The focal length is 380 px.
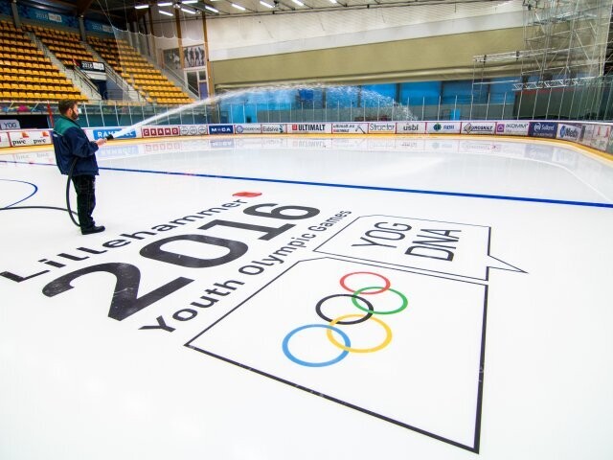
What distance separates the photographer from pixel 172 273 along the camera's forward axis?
302 cm

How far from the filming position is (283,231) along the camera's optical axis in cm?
401

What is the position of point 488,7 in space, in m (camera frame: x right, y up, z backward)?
(8.72, 10.64, -18.03)

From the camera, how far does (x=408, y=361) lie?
1.91m

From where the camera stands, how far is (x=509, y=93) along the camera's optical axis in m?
17.9

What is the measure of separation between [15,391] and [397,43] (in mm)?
22623

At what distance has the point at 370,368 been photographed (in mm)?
1860

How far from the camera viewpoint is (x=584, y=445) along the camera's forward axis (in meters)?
1.43

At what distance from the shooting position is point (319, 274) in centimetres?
295

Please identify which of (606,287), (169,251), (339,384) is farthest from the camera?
(169,251)

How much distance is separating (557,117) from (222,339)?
57.6 feet

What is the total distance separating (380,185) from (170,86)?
24.3m

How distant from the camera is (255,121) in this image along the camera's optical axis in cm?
2284

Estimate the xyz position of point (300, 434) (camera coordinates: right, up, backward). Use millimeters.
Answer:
(-24, -802, -1479)

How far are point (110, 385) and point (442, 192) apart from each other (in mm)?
5204

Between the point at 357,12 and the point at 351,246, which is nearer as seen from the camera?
the point at 351,246

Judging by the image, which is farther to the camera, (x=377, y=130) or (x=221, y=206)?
(x=377, y=130)

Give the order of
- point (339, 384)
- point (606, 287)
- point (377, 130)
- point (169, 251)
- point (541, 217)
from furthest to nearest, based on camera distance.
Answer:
point (377, 130) → point (541, 217) → point (169, 251) → point (606, 287) → point (339, 384)

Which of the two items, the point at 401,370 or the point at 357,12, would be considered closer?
the point at 401,370

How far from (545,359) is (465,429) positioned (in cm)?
74

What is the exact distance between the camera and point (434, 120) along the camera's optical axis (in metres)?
19.0

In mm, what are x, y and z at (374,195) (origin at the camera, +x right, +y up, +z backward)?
(1037, 530, -5715)

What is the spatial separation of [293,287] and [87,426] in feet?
4.91
